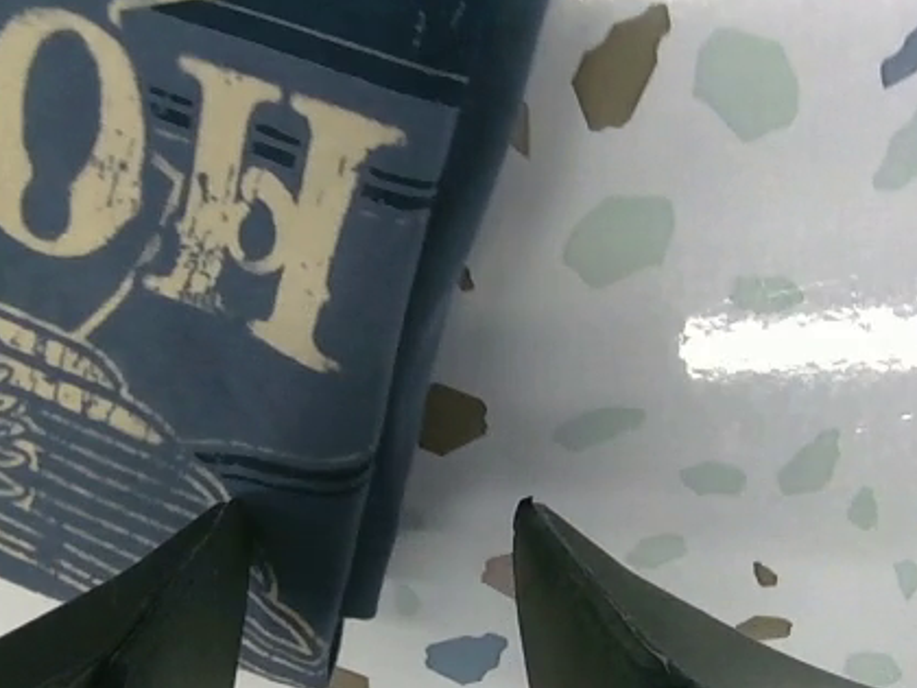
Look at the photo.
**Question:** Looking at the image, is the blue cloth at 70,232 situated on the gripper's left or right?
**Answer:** left

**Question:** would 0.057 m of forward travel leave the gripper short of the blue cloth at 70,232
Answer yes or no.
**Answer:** No.

